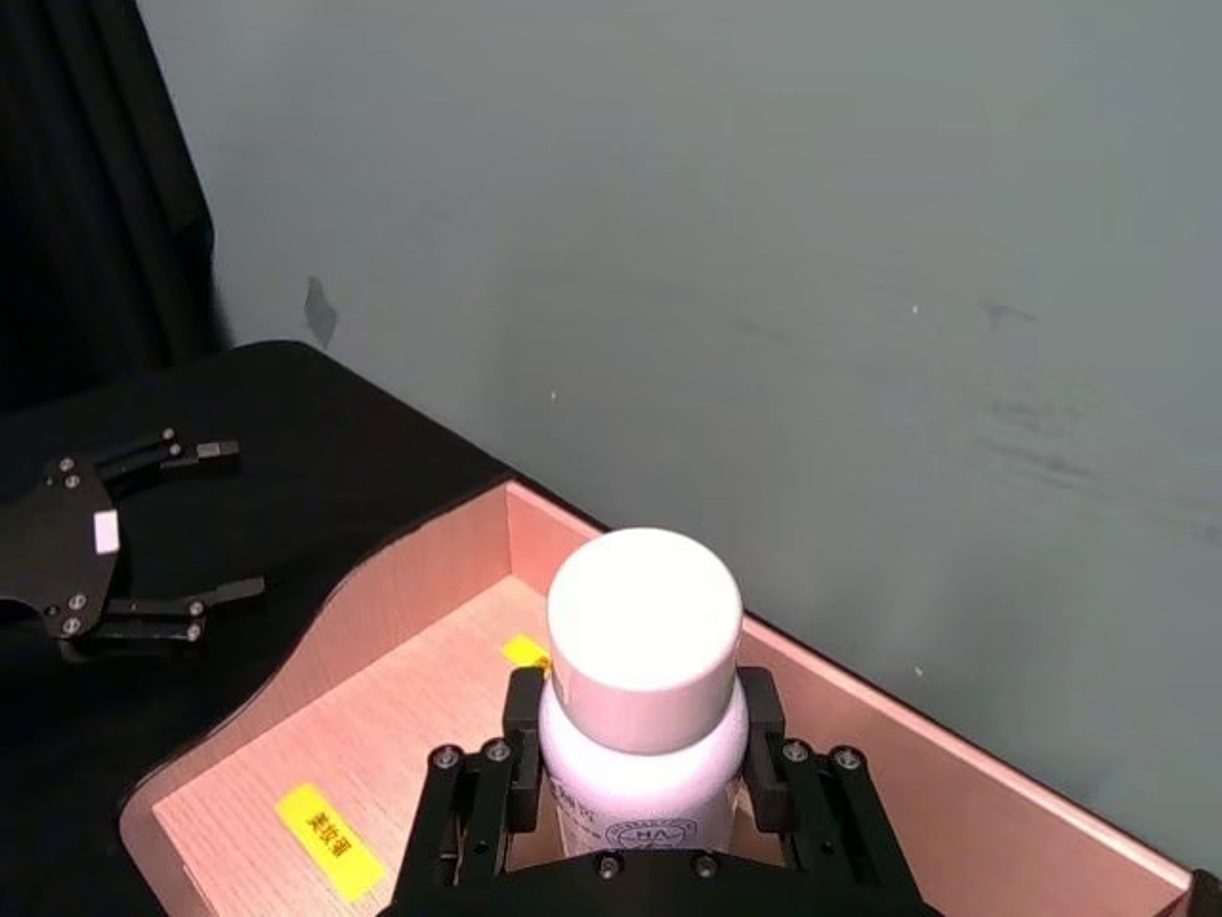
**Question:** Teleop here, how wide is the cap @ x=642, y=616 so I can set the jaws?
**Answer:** Best guess: 3.1 cm.

